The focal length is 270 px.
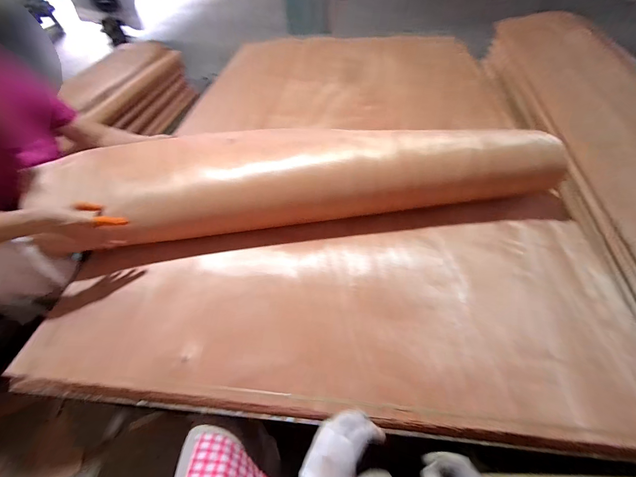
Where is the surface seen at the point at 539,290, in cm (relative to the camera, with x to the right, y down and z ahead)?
(50.7, 11.8, 62.7)

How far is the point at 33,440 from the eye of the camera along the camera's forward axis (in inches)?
41.11

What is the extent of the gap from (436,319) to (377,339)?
13.4 centimetres

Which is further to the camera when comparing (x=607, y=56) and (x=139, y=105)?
(x=139, y=105)

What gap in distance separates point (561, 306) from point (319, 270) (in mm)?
542

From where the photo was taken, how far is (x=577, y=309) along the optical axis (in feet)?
1.952

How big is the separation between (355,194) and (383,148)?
149mm

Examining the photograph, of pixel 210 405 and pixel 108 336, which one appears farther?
pixel 108 336

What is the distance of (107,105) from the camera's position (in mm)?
1520

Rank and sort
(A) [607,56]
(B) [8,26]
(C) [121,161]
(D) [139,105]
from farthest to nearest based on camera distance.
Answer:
1. (D) [139,105]
2. (A) [607,56]
3. (B) [8,26]
4. (C) [121,161]

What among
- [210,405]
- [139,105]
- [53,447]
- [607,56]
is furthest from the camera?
[139,105]

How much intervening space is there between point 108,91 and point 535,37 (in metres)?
2.372

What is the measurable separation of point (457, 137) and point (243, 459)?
2.894 ft

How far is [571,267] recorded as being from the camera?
665 mm

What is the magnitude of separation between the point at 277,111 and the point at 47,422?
60.30 inches

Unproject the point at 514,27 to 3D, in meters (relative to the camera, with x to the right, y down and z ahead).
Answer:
(1.190, -1.277, 1.658)

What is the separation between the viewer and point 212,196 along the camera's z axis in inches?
26.31

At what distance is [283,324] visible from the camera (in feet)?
1.964

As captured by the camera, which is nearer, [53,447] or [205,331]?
[205,331]

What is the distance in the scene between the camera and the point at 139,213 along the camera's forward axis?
26.17 inches

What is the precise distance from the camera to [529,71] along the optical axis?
130.5cm

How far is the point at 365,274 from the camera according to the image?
26.00 inches

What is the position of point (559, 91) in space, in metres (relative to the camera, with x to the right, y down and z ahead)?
(1.060, -0.643, 1.201)
